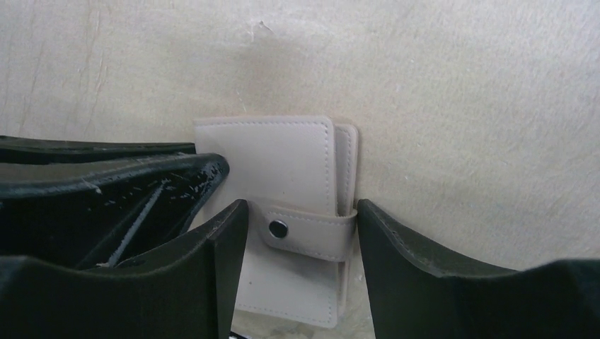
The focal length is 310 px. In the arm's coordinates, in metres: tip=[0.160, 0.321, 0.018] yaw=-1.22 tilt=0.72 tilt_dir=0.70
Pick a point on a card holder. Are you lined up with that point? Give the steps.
Card holder: at (290, 155)
Spot straight below the gripper: (302, 205)
Gap right in the picture ~ -0.003 m
Gap up in the picture ~ 0.026 m
Picture right, in the arm's axes = (cos(yaw), sin(yaw)) = (cos(-1.22), sin(-1.22)) = (0.344, -0.939)
Picture up, in the arm's axes = (-sin(yaw), cos(yaw)) = (0.939, 0.344)
Move = gap right * picture right + gap up * picture up = -0.003 * (0.344, -0.939) + 0.026 * (0.939, 0.344) = (0.023, 0.012) m
Target = tip + move = (0.160, 0.321) + (0.023, 0.012) = (0.183, 0.333) m
Length of the move = sqrt(0.023**2 + 0.012**2) = 0.026 m
Lined up (within 0.02 m)? 0.026 >= 0.02, so no
